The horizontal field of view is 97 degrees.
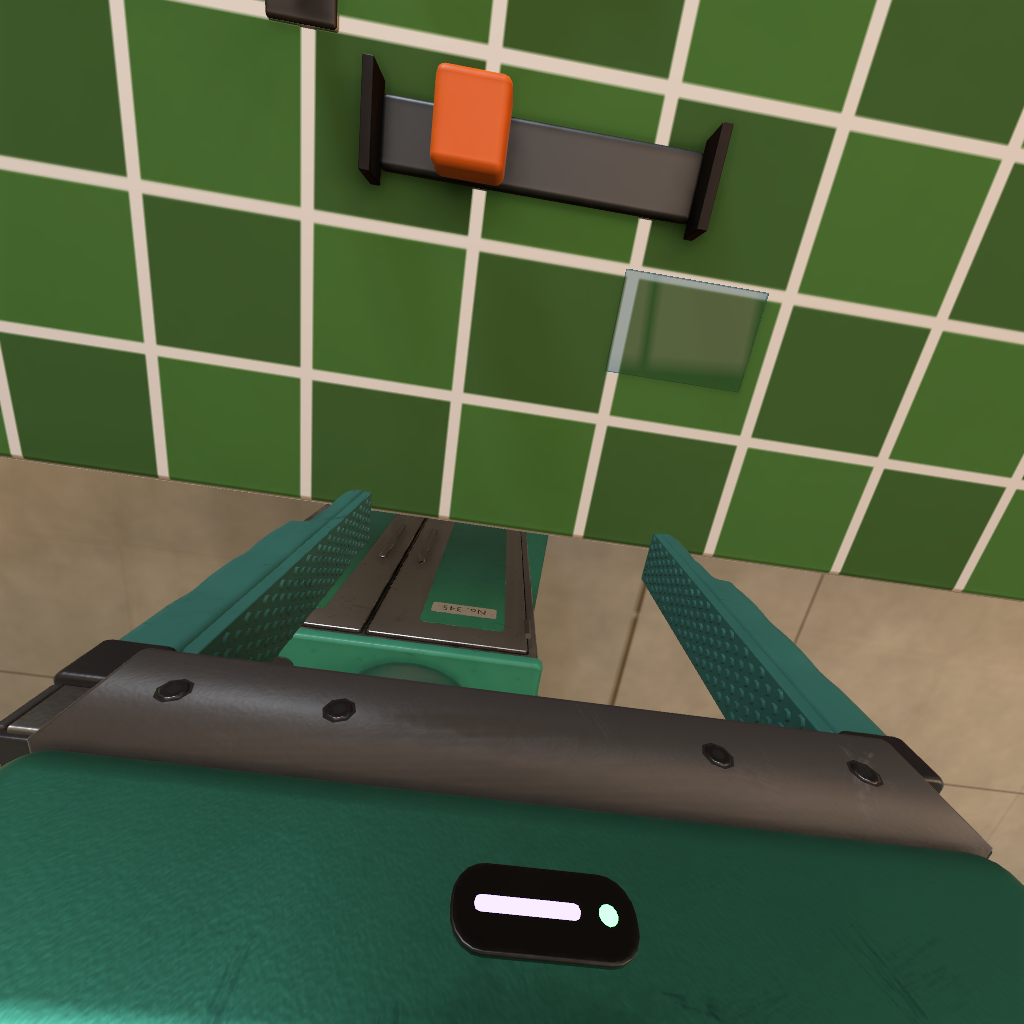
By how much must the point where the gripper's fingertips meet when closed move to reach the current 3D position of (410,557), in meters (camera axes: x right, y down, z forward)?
(-0.154, 0.058, 0.476)

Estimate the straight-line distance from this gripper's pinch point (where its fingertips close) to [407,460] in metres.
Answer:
0.234

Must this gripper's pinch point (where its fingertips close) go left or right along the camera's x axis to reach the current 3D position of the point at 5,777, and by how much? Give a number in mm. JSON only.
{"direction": "left", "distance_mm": 56}

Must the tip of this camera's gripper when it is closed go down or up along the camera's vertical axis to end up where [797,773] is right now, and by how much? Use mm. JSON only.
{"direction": "down", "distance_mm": 29}

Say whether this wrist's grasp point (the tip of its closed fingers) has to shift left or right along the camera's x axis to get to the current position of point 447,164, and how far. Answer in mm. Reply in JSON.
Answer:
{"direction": "left", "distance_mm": 43}

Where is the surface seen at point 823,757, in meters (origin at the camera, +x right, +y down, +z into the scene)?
(0.051, 0.040, 0.073)

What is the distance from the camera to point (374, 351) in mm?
383

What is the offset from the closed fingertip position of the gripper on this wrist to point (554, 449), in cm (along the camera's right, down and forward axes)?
(3.9, -6.9, 20.2)

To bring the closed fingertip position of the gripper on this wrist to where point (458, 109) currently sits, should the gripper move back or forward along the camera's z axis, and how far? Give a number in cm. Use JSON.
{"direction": "forward", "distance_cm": 8.1}

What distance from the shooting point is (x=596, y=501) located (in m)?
0.426

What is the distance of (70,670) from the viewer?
0.078 metres

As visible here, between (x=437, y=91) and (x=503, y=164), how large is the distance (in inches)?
2.22

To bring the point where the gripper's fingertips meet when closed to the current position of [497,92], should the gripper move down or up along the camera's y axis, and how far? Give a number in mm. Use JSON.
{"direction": "up", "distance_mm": 279}

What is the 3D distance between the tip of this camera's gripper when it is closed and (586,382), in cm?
23.1

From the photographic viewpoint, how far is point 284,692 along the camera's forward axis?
0.069 meters

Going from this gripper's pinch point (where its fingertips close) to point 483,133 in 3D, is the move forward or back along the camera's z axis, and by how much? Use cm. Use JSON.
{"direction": "forward", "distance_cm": 8.5}

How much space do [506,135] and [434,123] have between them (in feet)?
0.155

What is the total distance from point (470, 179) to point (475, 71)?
0.055 meters

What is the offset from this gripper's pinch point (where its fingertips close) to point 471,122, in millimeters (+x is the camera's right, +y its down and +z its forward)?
(-26, -264, 83)

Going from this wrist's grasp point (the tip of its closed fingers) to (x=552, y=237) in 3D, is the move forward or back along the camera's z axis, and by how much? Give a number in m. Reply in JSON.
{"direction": "forward", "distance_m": 0.148}
